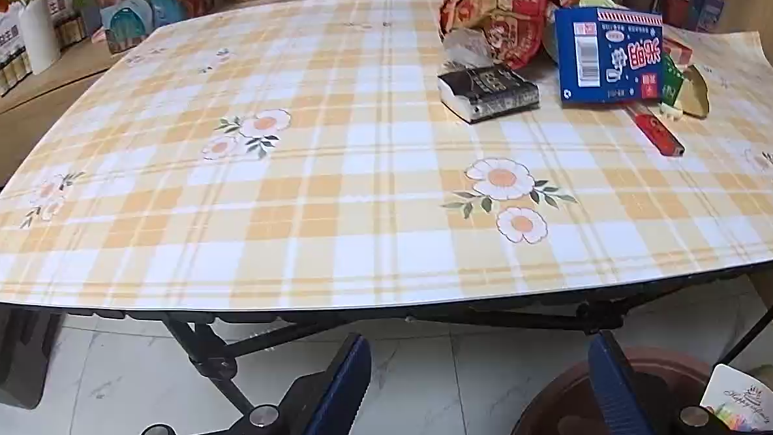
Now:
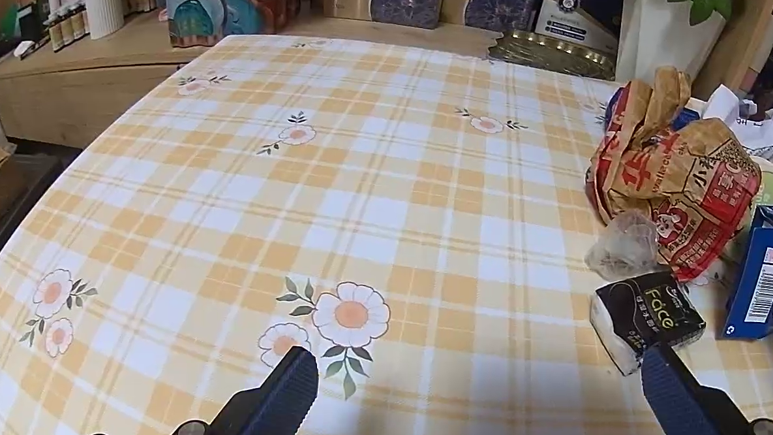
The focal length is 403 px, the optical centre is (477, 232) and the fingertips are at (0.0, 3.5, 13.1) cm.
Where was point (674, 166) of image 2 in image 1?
out of view
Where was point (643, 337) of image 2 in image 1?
[478, 94]
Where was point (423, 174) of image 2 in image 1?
[316, 56]
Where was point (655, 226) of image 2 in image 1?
[488, 41]
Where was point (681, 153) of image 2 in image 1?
out of view
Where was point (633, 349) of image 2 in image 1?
[469, 99]
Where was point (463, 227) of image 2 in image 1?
[344, 73]
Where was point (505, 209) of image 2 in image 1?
[377, 61]
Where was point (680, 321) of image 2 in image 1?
[512, 86]
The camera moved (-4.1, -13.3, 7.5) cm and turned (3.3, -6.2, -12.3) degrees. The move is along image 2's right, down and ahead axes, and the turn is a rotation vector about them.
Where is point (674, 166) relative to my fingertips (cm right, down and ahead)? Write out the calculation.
Match in image 1: out of view, so can't triangulate
Estimated depth: about 23.0 cm
Right of the camera: about 12.4 cm
Down from the camera: about -4.1 cm
From the fingertips = (right, down, depth) - fingertips = (12.4, -4.1, 23.0) - (0.0, 3.5, 13.1) = (12.4, -7.6, 9.9) cm
Between the fingers? no
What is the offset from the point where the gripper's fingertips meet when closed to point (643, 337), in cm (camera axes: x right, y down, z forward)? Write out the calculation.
Match in image 1: (478, 94)
Lens distortion: too large to triangulate
Estimated depth: about 20.0 cm
Right of the camera: about 9.0 cm
Down from the camera: about 5.7 cm
From the fingertips = (right, down, depth) - fingertips = (9.0, 5.7, 20.0) - (0.0, 3.5, 13.1) = (9.0, 2.2, 6.9) cm
Between the fingers? no
